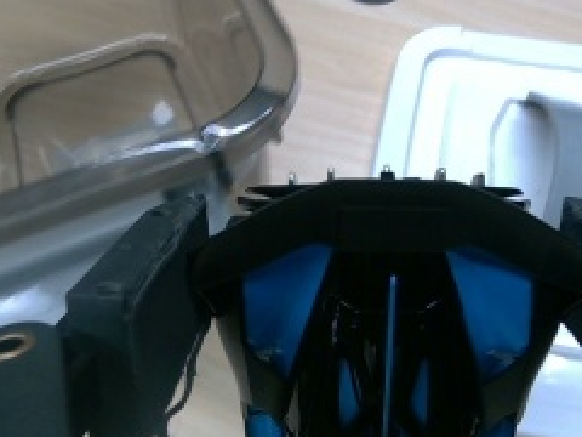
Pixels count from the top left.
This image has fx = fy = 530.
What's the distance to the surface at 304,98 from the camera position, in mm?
320 mm.
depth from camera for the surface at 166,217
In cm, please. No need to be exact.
9 cm.
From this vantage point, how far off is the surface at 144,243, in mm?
81 mm.
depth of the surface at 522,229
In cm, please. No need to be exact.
8 cm.
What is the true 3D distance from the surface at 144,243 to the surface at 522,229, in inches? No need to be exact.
2 in.
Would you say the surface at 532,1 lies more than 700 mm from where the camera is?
No.
